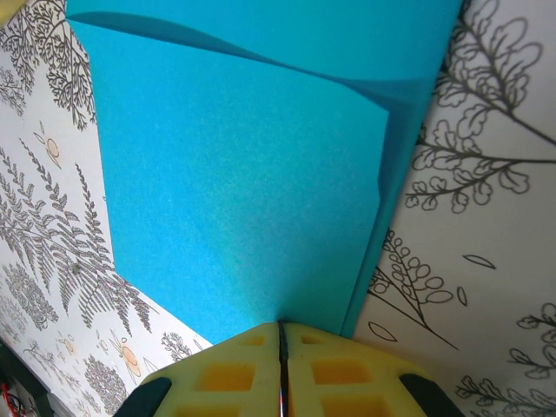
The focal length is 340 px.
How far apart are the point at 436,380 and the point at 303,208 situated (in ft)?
0.15

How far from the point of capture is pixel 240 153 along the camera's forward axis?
7.6 centimetres

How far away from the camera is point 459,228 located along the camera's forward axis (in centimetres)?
5.8

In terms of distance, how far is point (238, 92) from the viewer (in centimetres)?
7.0

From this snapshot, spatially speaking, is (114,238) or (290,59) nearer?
(290,59)

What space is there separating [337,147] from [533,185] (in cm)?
3.1

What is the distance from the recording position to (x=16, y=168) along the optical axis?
15.8cm

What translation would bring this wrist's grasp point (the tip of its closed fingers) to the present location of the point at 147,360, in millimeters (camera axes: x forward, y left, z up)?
(58, 61, -33)

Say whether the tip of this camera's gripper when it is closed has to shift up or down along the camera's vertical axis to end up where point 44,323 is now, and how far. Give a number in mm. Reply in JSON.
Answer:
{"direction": "down", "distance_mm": 42}

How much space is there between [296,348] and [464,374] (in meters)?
0.03

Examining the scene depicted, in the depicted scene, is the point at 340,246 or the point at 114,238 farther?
the point at 114,238

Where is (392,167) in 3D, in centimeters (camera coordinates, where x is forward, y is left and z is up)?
(5.9, -1.9, 0.7)

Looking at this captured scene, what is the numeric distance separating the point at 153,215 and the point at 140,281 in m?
0.04

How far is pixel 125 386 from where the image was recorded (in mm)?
180

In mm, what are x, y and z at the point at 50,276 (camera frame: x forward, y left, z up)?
(185, 127, -38)

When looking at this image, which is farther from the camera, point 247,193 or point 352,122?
point 247,193

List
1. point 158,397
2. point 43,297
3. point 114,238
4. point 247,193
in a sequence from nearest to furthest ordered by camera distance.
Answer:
point 158,397 → point 247,193 → point 114,238 → point 43,297

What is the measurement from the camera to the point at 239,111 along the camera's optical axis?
7.2cm

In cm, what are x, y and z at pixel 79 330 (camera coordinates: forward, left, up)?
(19.0, 11.4, -6.9)

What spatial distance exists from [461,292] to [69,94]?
12.6cm

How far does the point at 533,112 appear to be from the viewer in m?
0.05

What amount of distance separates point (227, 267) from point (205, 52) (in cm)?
5.4

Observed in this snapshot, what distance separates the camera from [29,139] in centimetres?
14.0

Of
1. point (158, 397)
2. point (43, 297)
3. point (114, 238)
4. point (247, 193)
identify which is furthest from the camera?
point (43, 297)

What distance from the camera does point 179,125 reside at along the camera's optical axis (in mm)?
84

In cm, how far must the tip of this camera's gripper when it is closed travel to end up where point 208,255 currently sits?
3.1

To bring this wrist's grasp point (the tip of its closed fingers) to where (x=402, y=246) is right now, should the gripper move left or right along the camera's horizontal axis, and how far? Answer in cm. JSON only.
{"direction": "right", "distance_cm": 2.2}
